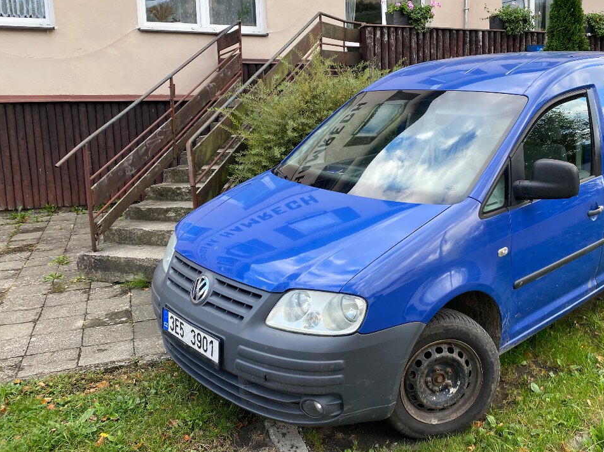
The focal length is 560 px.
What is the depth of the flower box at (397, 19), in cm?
907.8
